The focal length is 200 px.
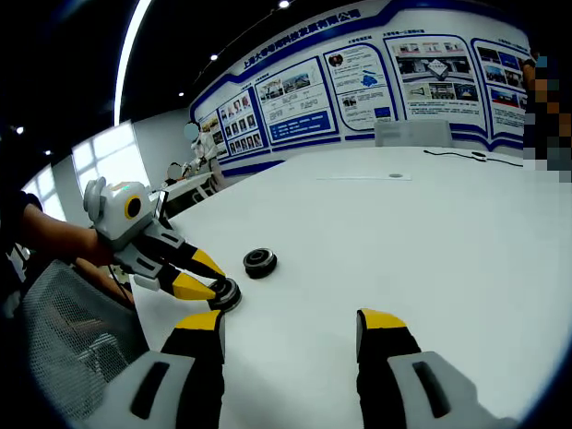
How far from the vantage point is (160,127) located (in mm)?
3366

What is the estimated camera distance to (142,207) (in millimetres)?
187

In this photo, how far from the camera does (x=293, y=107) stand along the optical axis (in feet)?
7.74

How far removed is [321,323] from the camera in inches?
6.07

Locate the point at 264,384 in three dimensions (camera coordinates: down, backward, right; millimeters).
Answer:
(131, -108, -18)

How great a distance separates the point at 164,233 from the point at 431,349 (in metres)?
0.31

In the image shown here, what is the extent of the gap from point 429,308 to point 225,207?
0.57 metres

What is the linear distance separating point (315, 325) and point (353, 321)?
0.03m

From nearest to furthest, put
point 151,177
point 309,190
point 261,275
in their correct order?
point 261,275, point 309,190, point 151,177

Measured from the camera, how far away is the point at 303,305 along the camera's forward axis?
0.589 feet

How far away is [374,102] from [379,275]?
7.182 feet

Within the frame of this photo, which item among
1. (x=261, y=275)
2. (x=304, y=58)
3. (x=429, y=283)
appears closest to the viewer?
(x=429, y=283)

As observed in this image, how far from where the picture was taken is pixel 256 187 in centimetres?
71.0

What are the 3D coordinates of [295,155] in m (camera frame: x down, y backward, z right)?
(-0.865, -2.768, 0.139)

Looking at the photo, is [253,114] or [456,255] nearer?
[456,255]

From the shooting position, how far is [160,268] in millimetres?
176

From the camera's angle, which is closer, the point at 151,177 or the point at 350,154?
the point at 350,154

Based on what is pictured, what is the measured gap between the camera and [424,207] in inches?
11.09

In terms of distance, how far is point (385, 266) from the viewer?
19.5 cm

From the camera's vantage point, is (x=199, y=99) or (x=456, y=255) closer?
(x=456, y=255)

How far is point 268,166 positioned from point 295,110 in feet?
3.62

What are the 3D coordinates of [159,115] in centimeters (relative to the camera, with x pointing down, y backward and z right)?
(-224.6, -330.0, -286.0)

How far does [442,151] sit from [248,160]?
316.4 centimetres
